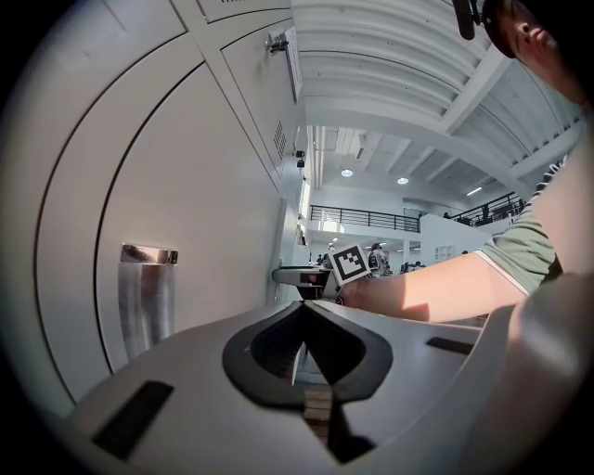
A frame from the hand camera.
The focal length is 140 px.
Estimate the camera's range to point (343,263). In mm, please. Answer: Depth: 251 mm.
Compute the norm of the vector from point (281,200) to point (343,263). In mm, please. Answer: About 211 mm apart.
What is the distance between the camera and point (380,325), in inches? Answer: Looks like 2.5 in.
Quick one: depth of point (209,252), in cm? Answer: 12.6 cm or so.
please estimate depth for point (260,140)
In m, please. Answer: Point (260,140) sits about 0.189 m away.
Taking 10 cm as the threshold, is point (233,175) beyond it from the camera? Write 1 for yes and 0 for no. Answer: 1
